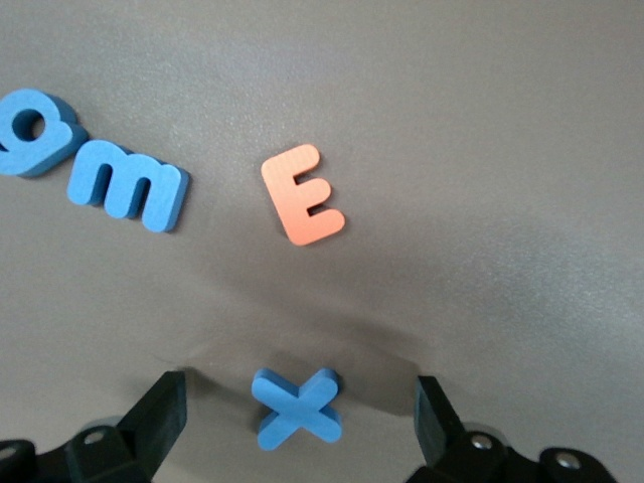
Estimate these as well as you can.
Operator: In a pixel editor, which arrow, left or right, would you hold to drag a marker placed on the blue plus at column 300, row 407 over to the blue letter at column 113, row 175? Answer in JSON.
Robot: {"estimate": "left"}
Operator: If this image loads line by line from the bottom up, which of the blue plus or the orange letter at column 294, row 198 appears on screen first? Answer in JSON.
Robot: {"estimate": "the blue plus"}
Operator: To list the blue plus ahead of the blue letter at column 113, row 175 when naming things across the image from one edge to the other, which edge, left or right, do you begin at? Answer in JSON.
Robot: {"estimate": "right"}
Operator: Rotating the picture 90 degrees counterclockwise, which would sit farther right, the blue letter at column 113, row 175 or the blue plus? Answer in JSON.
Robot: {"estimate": "the blue plus"}
